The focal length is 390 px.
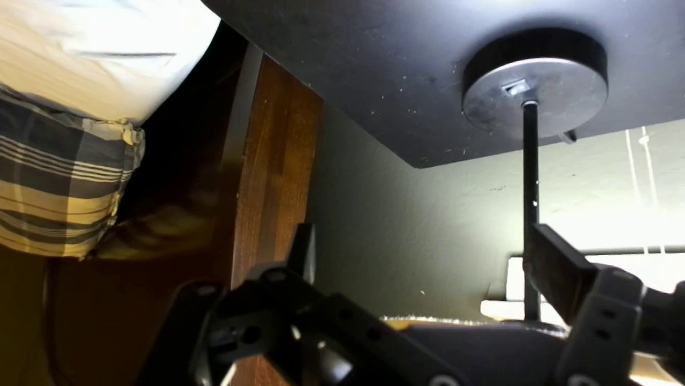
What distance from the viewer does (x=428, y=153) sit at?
0.52 m

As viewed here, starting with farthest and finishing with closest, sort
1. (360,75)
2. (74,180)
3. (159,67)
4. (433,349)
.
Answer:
(74,180)
(159,67)
(360,75)
(433,349)

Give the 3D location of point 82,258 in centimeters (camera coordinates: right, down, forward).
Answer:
(-87.1, 21.2, 129.9)

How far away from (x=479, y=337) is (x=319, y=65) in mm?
348

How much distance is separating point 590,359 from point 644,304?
4.9 cm

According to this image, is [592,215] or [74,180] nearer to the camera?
[592,215]

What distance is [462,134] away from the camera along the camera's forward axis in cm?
46.0

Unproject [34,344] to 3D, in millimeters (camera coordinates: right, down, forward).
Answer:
(-1295, 624, 1634)

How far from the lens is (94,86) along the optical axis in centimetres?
60.7

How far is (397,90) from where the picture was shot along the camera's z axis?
0.41 meters

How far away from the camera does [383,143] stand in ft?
1.68

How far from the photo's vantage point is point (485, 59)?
1.069 feet

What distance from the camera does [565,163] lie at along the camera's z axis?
1.728 feet

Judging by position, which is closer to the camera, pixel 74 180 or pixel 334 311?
pixel 334 311

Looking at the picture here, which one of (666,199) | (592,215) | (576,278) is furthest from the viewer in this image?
(592,215)

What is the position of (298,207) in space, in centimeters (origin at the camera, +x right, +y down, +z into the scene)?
(-6.8, 1.8, 56.5)

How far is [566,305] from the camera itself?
131 millimetres

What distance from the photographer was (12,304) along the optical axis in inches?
61.10

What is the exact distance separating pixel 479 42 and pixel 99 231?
1032 mm

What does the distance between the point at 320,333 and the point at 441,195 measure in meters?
0.60

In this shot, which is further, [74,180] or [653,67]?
[74,180]

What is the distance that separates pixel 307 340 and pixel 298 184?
1.588ft

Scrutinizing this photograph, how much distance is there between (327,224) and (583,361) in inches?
30.92
